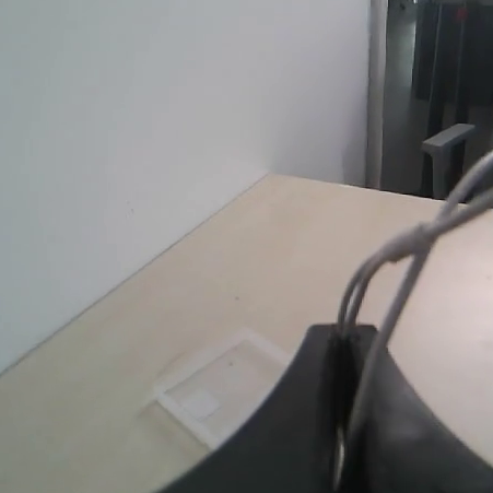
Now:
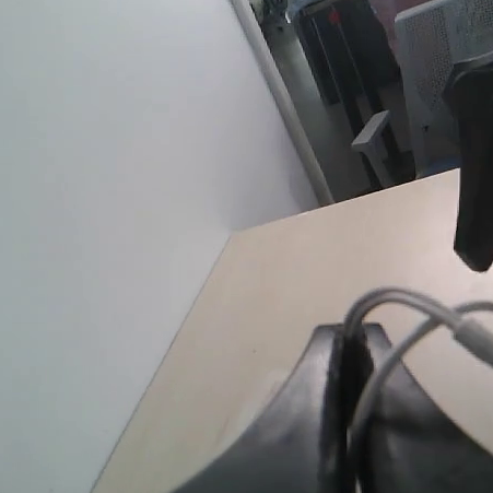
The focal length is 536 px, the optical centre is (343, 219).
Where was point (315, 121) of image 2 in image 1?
[395, 108]
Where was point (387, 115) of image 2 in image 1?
[471, 129]
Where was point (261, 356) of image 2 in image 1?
[242, 308]
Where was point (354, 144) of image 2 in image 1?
[425, 143]
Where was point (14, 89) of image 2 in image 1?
out of view
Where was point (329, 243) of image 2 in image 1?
[359, 227]
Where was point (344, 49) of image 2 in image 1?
[456, 50]
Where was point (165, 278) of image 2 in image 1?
[186, 188]
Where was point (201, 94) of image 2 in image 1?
[301, 26]
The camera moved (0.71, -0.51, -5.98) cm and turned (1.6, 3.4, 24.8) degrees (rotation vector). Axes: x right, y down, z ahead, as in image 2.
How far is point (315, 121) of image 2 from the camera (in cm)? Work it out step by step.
In image 1: (395, 108)
Lens distortion: small
Without the rotation = (395, 108) rotated by (-1.6, -3.4, -24.8) degrees = (316, 118)
Parallax in y = 118 - 121 = -3 px, too small to triangulate
Depth ~ 352.0 cm
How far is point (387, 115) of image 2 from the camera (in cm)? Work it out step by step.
In image 1: (471, 129)
Lens distortion: small
Without the rotation = (471, 129) rotated by (-1.6, -3.4, -24.8) degrees = (393, 107)
Parallax in y = 107 - 115 = -8 px, too small to triangulate
Depth ~ 142.4 cm
